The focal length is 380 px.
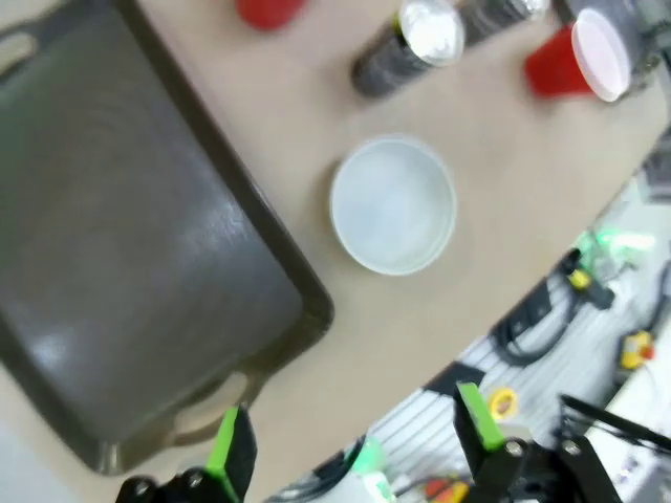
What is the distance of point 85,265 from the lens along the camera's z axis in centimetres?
27.1

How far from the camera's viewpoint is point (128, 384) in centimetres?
29.2

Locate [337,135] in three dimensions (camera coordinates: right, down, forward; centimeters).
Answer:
(0.8, -10.6, 31.4)

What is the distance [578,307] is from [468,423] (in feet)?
2.210

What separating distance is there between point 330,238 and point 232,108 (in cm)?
13.9

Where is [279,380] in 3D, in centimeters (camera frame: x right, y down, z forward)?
(-4.5, 11.3, 34.2)

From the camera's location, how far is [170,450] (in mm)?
309

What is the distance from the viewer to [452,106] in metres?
0.334

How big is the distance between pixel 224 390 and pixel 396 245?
204 mm

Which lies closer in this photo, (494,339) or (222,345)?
(222,345)

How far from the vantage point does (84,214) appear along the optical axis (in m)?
0.266

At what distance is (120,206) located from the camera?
27.6cm

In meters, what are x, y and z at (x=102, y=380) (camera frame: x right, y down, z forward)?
(-0.199, 0.107, 0.283)

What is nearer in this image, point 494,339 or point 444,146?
point 444,146

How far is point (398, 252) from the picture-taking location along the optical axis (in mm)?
343

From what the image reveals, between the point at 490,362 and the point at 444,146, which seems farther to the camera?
the point at 490,362

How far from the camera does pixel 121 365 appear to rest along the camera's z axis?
0.948 feet

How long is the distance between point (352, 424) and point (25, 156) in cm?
40.0

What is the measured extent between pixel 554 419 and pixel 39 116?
3.139 ft

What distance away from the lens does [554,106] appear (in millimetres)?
363

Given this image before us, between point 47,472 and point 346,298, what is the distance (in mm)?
353
